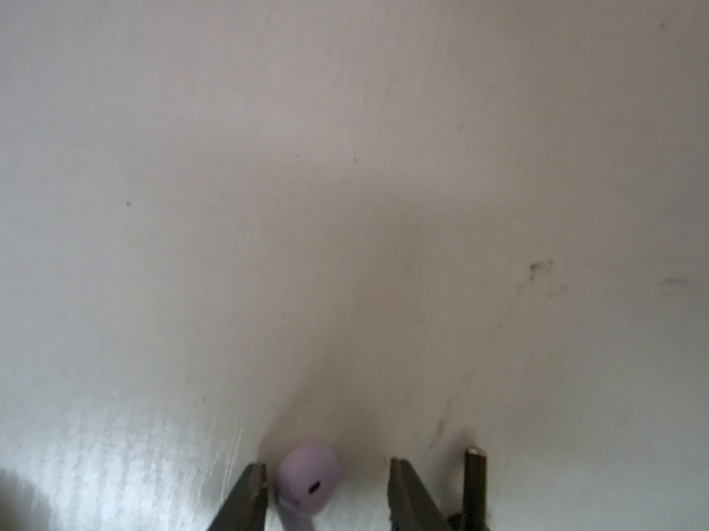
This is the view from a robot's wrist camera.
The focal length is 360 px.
1. Estimate depth: the loose lavender earbud at (x=307, y=480).
(a) 10 cm
(b) 5 cm
(c) 1 cm
(d) 2 cm
a
2. Pick the nearer of the point at (x=651, y=502) and the point at (x=358, y=121).
(a) the point at (x=651, y=502)
(b) the point at (x=358, y=121)
b
3. How far does the black earbud at (x=475, y=500) sit from the point at (x=313, y=446)?
(a) 7 cm
(b) 3 cm
(c) 5 cm
c
4. Report the depth value at the black earbud at (x=475, y=500).
(a) 5 cm
(b) 18 cm
(c) 3 cm
(d) 10 cm
d
5. Between the point at (x=358, y=121) and the loose lavender earbud at (x=307, y=480), how far is it?
(a) 2 cm
(b) 9 cm
(c) 4 cm
(d) 1 cm
b
6. In the actual world, the point at (x=481, y=463) is how far from the point at (x=651, y=502)?
(a) 3 cm
(b) 6 cm
(c) 1 cm
(d) 13 cm
b
